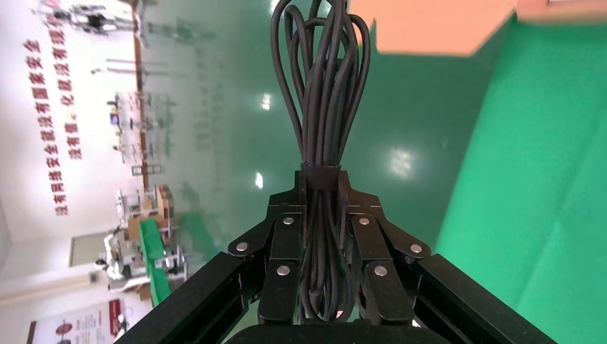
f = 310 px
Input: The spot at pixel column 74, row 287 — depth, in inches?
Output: 226.4 in
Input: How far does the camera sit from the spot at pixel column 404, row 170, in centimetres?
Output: 46.9 cm
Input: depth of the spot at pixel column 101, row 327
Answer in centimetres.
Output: 528.5 cm
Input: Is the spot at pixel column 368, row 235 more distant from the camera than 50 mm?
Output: yes
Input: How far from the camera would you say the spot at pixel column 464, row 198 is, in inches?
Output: 15.7 in
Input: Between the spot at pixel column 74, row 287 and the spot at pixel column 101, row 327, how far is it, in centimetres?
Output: 107.8 cm
